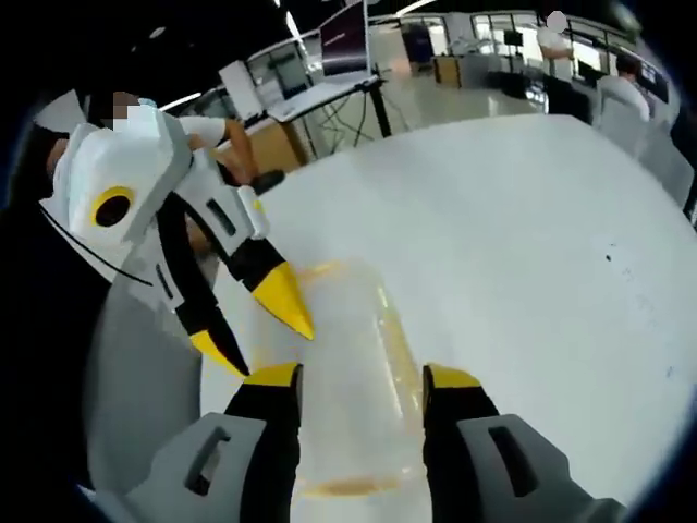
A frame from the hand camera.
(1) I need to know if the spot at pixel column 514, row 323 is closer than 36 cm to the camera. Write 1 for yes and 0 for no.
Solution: 1
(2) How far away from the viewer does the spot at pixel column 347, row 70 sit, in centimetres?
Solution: Around 47.6 cm.
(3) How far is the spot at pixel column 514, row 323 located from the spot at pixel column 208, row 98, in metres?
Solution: My estimate is 6.565 m.
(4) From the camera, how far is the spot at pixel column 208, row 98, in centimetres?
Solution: Roughly 362.0 cm.
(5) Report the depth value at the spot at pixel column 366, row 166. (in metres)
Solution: Around 0.439 m.
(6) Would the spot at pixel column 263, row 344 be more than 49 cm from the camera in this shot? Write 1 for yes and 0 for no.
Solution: 0
